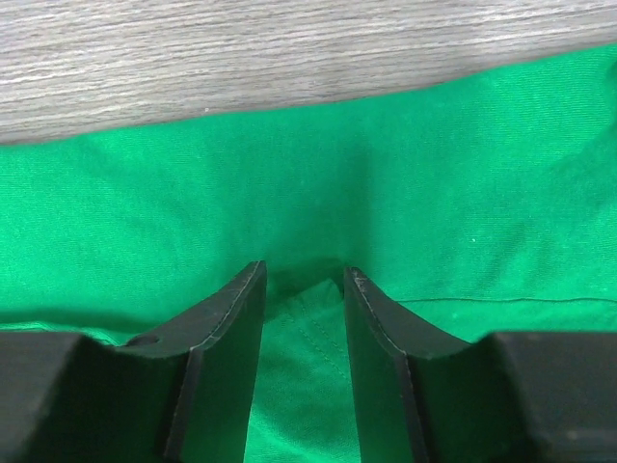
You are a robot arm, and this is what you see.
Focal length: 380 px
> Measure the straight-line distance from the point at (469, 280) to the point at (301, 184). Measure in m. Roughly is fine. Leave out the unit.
0.08
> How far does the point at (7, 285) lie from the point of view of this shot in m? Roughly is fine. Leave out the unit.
0.17
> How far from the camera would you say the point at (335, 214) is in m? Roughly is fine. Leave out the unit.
0.15
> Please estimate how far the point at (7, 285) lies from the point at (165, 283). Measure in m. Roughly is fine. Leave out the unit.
0.08
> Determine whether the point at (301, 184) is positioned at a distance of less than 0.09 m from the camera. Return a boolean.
false
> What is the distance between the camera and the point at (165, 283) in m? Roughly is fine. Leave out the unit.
0.16
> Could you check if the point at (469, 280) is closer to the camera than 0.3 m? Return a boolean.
true
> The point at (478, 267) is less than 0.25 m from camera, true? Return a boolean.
true
